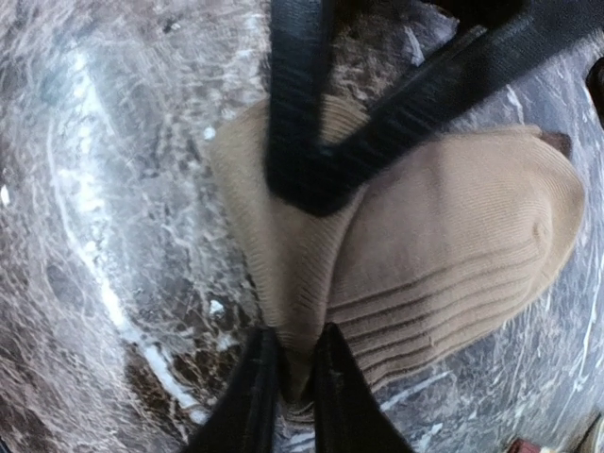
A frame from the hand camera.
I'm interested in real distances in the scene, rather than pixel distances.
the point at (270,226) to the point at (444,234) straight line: 6.2 centimetres
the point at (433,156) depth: 9.9 centimetres
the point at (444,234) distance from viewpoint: 10.3 centimetres
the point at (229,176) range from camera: 8.0 centimetres
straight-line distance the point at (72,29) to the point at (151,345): 9.6 centimetres
